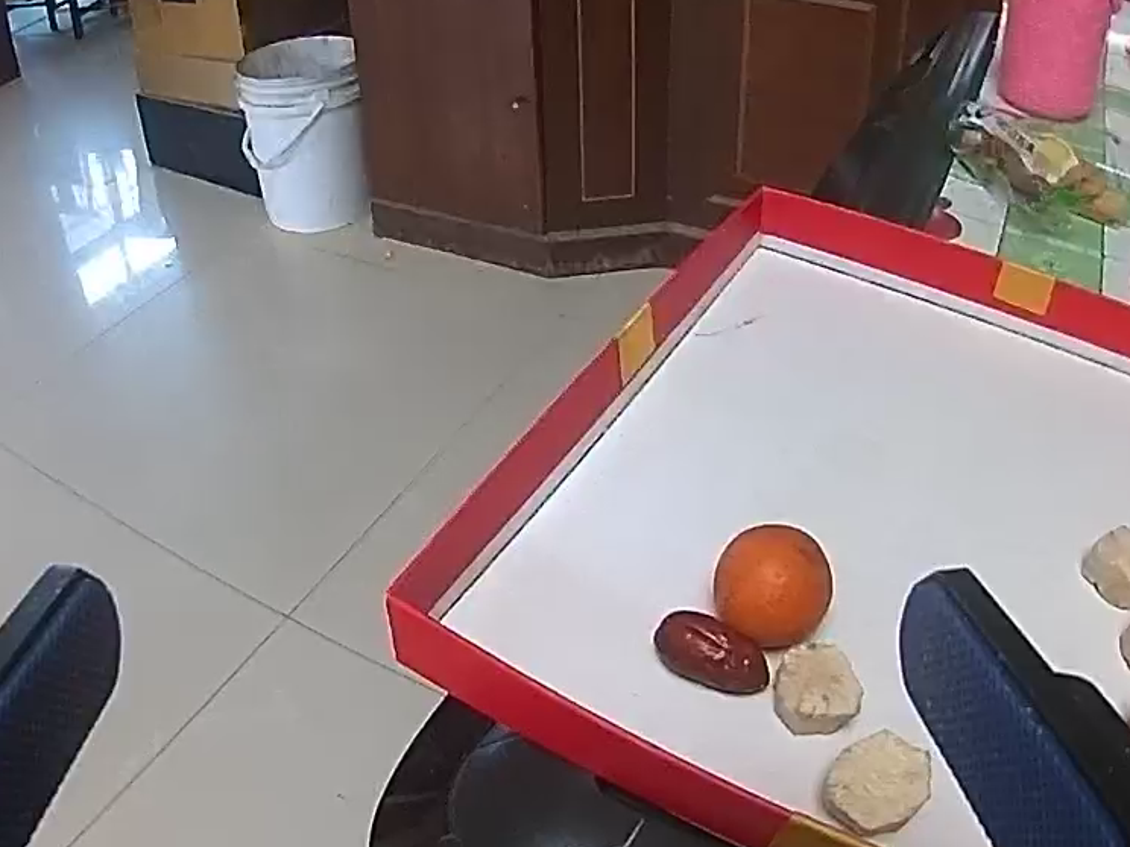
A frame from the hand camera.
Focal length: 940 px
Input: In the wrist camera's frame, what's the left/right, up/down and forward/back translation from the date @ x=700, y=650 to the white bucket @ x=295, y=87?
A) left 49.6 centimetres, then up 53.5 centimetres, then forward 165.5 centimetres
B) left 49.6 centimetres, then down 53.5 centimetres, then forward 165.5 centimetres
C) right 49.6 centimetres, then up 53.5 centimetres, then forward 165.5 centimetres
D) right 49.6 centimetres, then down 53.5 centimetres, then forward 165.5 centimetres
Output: A) left 49.6 centimetres, then up 53.5 centimetres, then forward 165.5 centimetres
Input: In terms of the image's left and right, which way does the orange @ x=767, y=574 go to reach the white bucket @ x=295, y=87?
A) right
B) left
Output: B) left
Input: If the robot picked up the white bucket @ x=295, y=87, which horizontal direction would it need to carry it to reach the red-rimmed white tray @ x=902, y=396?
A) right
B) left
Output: A) right
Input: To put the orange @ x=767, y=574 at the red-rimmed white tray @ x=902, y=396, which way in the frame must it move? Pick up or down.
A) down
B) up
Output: B) up
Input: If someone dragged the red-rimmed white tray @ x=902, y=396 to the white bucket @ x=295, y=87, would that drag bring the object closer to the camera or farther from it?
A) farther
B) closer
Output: A) farther
